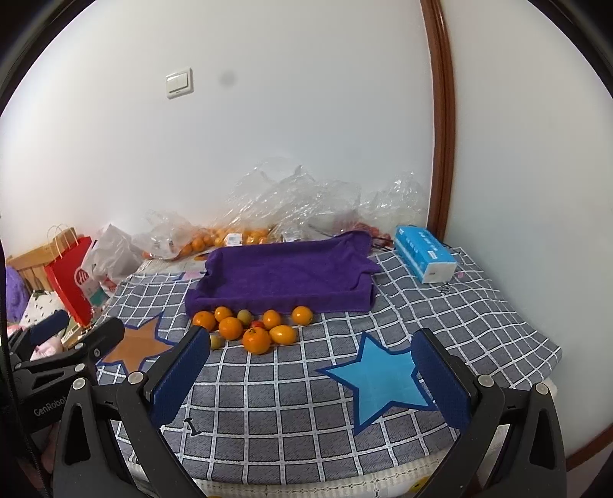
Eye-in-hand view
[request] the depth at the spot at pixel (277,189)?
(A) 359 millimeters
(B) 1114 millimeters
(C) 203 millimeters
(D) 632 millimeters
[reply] D
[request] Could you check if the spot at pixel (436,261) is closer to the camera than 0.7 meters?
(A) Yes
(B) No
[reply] A
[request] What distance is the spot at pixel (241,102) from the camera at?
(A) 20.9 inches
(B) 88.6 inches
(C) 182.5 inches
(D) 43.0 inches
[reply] A
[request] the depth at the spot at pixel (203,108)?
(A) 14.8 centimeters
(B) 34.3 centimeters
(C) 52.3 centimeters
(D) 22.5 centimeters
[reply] C
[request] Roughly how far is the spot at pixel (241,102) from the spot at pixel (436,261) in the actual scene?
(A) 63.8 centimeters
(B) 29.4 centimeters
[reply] A
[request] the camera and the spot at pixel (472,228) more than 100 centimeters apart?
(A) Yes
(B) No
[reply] B
